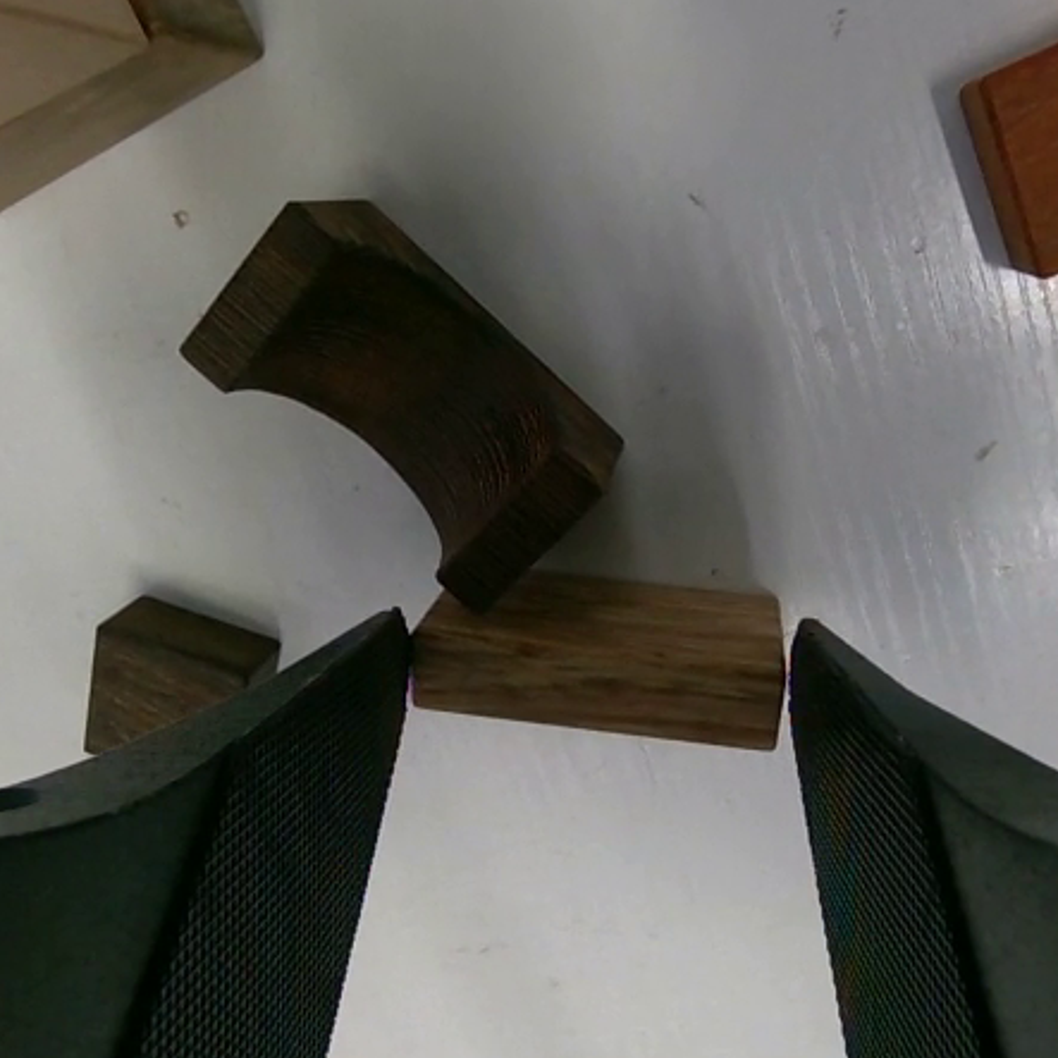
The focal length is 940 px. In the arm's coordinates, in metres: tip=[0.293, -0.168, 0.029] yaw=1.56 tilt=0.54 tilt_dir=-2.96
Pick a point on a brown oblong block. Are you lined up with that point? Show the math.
Brown oblong block: pixel (600, 660)
Where the gripper would land: (594, 637)
Error right in the picture ≈ 0.002 m
Error up in the picture ≈ 0.000 m
Picture right, in the arm's axes = (cos(yaw), sin(yaw)) = (cos(1.56), sin(1.56)) = (0.011, 1.000)
Picture up, in the arm's axes = (-sin(yaw), cos(yaw)) = (-1.000, 0.011)
Move = error right × picture right + error up × picture up = 0.002 × (0.011, 1.000) + 0.000 × (-1.000, 0.011) = (0.000, 0.002) m
Goal = tip + move = (0.293, -0.168) + (0.000, 0.002) = (0.293, -0.166) m
Length of the move = √(0.000² + 0.002²) = 0.002 m
Lined up (within 0.02 m)? 0.002 < 0.02, so yes
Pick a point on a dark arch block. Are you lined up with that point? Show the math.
Dark arch block: pixel (409, 388)
Where the gripper would land: (594, 637)
Error right in the picture ≈ -0.032 m
Error up in the picture ≈ 0.037 m
Picture right, in the arm's axes = (cos(yaw), sin(yaw)) = (cos(1.56), sin(1.56)) = (0.011, 1.000)
Picture up, in the arm's axes = (-sin(yaw), cos(yaw)) = (-1.000, 0.011)
Move = error right × picture right + error up × picture up = -0.032 × (0.011, 1.000) + 0.037 × (-1.000, 0.011) = (-0.037, -0.032) m
Goal = tip + move = (0.293, -0.168) + (-0.037, -0.032) = (0.256, -0.200) m
Length of the move = √((-0.037)² + (-0.032)²) = 0.049 m
Lined up (within 0.02 m)? 0.049 ≥ 0.02, so no
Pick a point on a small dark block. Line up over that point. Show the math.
Small dark block: pixel (170, 672)
Where the gripper would land: (594, 637)
Error right in the picture ≈ -0.081 m
Error up in the picture ≈ -0.017 m
Picture right, in the arm's axes = (cos(yaw), sin(yaw)) = (cos(1.56), sin(1.56)) = (0.011, 1.000)
Picture up, in the arm's axes = (-sin(yaw), cos(yaw)) = (-1.000, 0.011)
Move = error right × picture right + error up × picture up = -0.081 × (0.011, 1.000) + (-0.017) × (-1.000, 0.011) = (0.016, -0.081) m
Goal = tip + move = (0.293, -0.168) + (0.016, -0.081) = (0.309, -0.249) m
Length of the move = √(0.016² + (-0.081)²) = 0.083 m
Lined up already (within 0.02 m)? 0.083 ≥ 0.02, so no
